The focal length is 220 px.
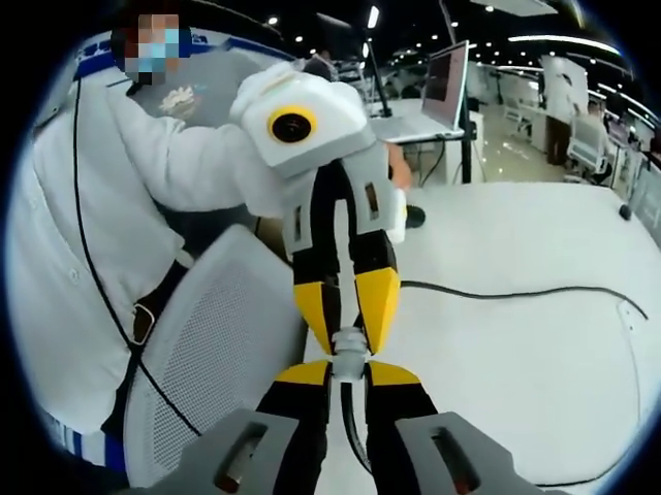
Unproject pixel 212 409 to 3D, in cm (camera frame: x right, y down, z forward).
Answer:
(-13.5, 16.3, 16.3)

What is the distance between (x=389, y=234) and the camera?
0.406ft

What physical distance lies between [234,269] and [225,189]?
0.109m

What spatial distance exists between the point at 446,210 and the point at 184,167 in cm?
49.1

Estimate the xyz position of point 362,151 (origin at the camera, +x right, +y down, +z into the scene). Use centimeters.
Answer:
(1.5, -6.9, 13.0)

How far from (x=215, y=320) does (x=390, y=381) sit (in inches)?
9.21

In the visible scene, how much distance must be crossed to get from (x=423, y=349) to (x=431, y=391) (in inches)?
2.27

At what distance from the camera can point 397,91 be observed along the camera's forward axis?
3.818 m

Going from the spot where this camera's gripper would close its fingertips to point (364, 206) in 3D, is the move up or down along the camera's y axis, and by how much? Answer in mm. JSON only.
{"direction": "up", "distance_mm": 91}

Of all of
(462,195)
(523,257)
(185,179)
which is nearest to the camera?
(185,179)

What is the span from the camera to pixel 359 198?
0.419ft

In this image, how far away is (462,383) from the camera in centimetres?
19.7

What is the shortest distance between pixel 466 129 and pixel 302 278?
63.6 cm

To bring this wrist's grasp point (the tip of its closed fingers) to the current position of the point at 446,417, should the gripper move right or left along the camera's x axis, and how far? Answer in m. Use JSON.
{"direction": "right", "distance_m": 0.030}

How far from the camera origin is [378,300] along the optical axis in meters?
0.116

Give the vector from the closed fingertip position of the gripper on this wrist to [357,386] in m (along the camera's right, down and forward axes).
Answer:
(0.019, 0.094, 0.106)

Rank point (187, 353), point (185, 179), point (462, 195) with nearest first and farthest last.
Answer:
point (187, 353)
point (185, 179)
point (462, 195)

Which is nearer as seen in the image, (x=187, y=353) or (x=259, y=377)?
(x=187, y=353)

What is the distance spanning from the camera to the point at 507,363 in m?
0.190

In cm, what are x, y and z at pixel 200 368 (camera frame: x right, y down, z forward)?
(-15.7, 12.7, 19.0)

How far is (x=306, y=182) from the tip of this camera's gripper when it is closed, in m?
0.121

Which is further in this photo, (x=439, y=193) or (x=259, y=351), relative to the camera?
(x=439, y=193)

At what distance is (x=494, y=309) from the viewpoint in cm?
24.9

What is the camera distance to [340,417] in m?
0.206

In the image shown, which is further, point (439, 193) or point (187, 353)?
point (439, 193)

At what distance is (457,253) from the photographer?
0.342 metres

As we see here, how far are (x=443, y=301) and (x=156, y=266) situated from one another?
1.256 feet
